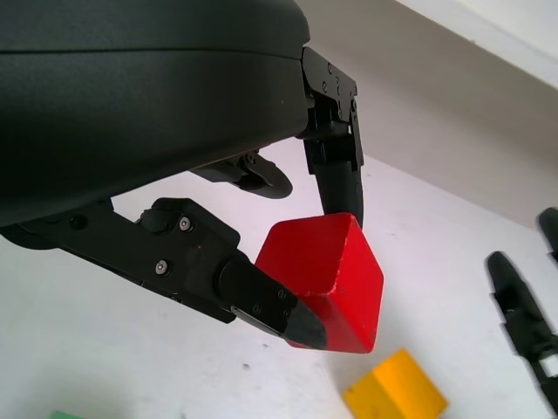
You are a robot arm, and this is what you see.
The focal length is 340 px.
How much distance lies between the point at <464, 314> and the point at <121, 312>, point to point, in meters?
About 0.403 m, straight-line.
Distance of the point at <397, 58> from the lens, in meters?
About 0.505 m from the camera.
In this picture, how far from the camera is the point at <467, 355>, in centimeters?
It's about 38.6 cm away.
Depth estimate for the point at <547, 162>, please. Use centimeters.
I'd say 60.4 cm.
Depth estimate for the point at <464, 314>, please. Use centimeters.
The point at <464, 314> sits about 43.4 cm away.
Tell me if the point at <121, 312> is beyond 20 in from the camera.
no
